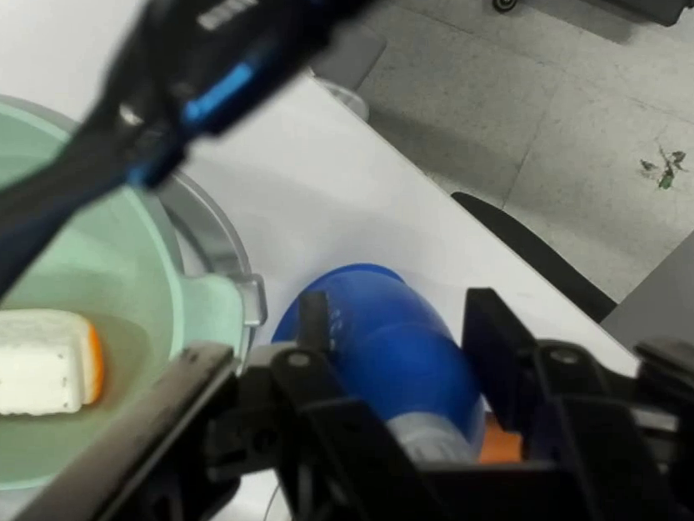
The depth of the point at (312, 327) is 6 in.
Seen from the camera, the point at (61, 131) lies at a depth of 6 in.
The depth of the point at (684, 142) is 46 in.
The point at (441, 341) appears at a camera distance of 6 in.
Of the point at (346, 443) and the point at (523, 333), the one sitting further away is the point at (523, 333).
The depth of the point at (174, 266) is 6 in.
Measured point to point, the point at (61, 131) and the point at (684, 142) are 49 in apart.
